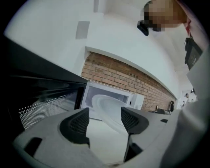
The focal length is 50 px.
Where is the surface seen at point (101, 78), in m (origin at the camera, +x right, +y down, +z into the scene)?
(-0.047, -0.062, 0.668)

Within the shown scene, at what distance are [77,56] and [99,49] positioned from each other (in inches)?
10.73

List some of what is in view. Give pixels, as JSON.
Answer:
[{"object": "plate", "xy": [108, 108]}]

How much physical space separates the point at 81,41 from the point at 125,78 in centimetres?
78.4

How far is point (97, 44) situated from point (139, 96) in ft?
2.269

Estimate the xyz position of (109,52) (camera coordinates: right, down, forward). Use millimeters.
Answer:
(59, -379, 549)

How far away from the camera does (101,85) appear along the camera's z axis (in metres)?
0.298

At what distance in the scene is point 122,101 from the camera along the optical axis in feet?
1.179

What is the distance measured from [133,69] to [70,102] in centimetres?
91.5

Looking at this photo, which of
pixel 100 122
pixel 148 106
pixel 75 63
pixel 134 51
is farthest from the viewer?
pixel 148 106

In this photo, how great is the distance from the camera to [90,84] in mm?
289

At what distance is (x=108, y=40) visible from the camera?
536mm

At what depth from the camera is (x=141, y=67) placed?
616mm

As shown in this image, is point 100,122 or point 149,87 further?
point 149,87

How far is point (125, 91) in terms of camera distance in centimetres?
31.7

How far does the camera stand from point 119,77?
70.9 cm

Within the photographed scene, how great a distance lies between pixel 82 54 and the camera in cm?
53.9

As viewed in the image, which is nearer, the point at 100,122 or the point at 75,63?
the point at 100,122
